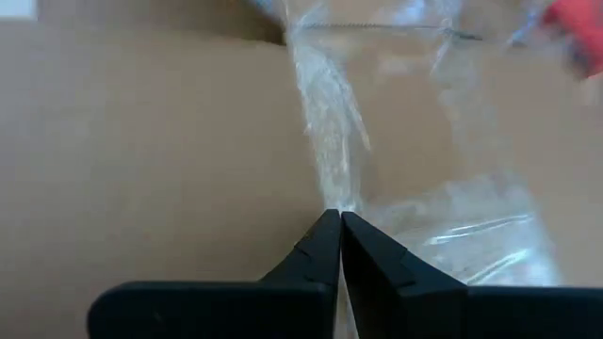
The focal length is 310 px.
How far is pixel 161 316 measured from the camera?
0.036m

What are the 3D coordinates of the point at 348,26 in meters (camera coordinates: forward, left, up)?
(0.166, -0.024, 0.080)

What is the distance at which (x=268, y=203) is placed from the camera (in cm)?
12.0

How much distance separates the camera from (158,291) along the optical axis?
0.035 meters

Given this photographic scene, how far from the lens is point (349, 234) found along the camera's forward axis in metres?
0.087

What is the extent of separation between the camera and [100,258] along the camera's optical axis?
0.099 meters

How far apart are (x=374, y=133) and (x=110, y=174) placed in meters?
0.112

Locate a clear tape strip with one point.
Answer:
(328, 150)

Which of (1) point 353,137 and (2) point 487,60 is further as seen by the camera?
(2) point 487,60

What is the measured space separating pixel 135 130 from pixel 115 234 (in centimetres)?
4.0

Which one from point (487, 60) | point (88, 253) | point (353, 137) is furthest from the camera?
point (487, 60)

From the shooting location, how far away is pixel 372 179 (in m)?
0.136

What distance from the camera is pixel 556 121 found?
206 millimetres

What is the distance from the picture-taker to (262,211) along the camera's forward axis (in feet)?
0.390

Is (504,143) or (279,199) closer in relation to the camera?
(279,199)

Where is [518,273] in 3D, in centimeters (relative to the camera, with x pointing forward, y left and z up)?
(14.7, -10.4, -4.9)

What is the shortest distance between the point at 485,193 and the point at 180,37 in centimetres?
16.8

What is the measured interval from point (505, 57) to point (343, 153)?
0.495 feet
